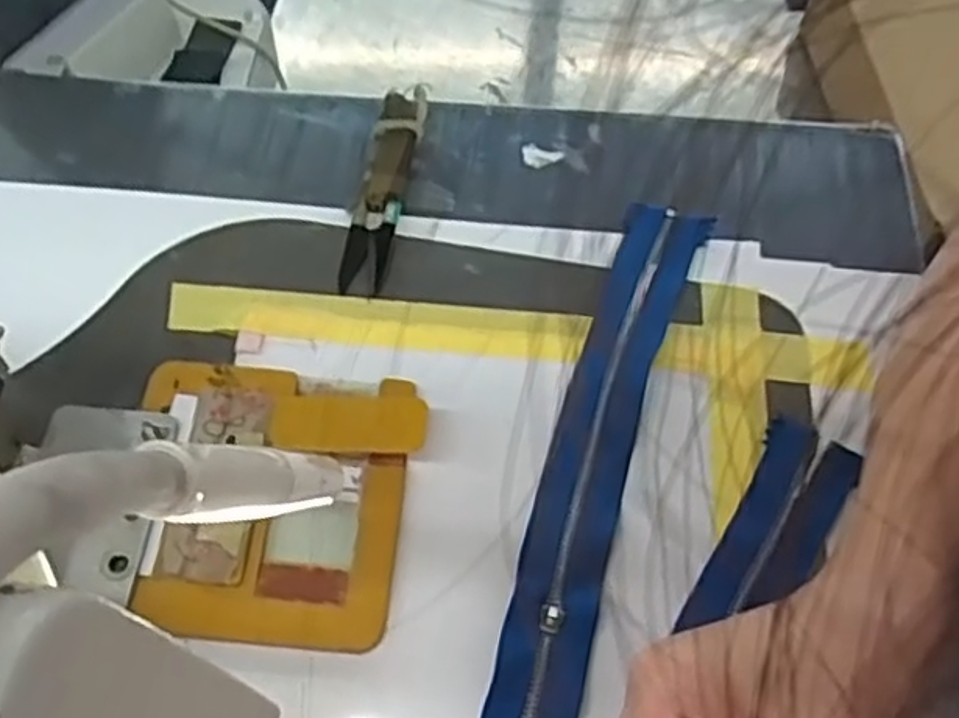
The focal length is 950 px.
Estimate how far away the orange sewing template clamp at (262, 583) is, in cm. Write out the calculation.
Edges: (142, 407), (428, 407)
Actual size ≈ 10.9 cm
Size in pixels = 428 - 142 = 286 px
Depth = focal length × actual size / size in pixels = 950 × 10.9 / 286 = 36.2 cm
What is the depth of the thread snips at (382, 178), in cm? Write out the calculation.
Edges: (424, 87), (370, 297)
Actual size ≈ 10.0 cm
Size in pixels = √((424 - 370)² + (297 - 87)²) = 217 px
Depth = focal length × actual size / size in pixels = 950 × 10.0 / 217 = 43.8 cm
